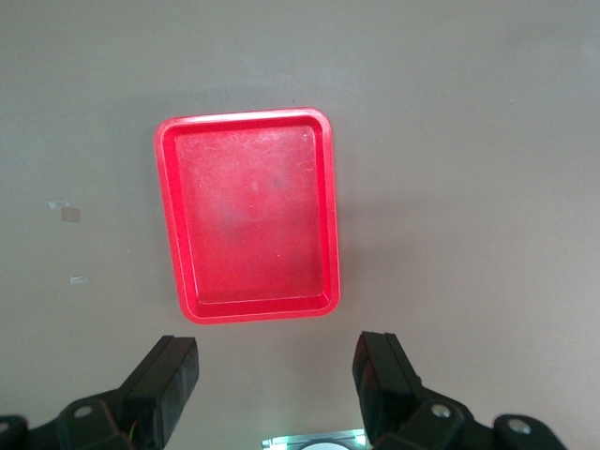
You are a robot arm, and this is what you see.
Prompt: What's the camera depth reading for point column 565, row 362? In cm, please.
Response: Roughly 66.3 cm

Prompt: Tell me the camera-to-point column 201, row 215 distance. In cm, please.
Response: Roughly 58.9 cm

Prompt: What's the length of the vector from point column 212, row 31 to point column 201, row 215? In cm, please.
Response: Roughly 27.7 cm

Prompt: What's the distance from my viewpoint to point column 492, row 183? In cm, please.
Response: Roughly 58.5 cm

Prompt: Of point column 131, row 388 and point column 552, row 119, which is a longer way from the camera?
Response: Point column 552, row 119

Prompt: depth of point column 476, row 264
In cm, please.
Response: Roughly 61.7 cm

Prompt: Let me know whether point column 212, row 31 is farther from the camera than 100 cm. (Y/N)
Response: N

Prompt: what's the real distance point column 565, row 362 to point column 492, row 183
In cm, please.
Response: Roughly 37.5 cm

